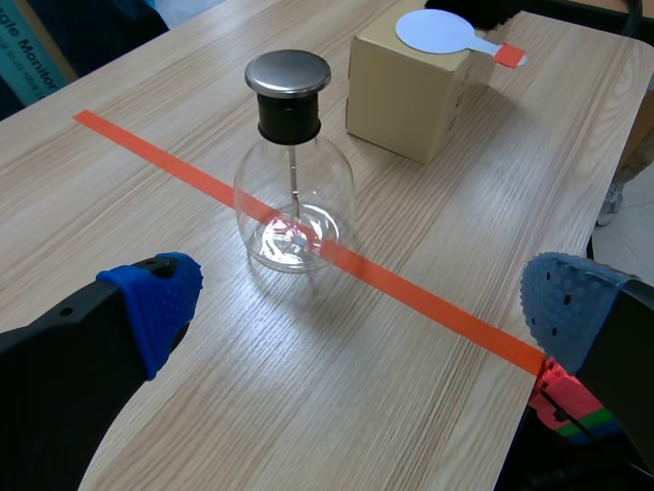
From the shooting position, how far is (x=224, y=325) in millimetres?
305

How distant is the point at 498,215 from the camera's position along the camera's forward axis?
368 millimetres

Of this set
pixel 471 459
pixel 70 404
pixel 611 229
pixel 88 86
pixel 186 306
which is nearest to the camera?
pixel 70 404

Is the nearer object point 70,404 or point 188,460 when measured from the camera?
point 70,404

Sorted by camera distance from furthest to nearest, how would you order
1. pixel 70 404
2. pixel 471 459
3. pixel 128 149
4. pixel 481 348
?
pixel 128 149
pixel 481 348
pixel 471 459
pixel 70 404

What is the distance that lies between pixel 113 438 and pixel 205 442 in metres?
0.06

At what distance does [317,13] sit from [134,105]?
0.30 metres

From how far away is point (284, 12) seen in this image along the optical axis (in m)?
0.60

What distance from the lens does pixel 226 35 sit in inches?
22.28

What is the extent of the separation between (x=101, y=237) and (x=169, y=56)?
0.30 meters

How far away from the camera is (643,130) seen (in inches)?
39.27

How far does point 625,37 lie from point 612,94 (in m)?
0.15

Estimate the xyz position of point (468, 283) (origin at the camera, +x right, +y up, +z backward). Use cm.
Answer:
(11.4, -3.0, -32.5)

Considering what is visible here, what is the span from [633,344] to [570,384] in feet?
0.71

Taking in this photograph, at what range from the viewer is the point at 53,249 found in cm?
35.0

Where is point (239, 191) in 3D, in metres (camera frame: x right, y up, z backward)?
(-0.062, 0.039, -0.291)

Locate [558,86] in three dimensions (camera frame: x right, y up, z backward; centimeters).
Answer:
(28.1, 19.4, -48.9)

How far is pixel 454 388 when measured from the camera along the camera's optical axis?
0.903ft

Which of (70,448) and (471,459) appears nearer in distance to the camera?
(70,448)

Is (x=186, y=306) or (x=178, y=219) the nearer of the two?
(x=186, y=306)

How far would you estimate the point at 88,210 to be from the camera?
37.6 centimetres

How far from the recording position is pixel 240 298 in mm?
319

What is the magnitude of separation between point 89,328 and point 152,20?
29.69 inches
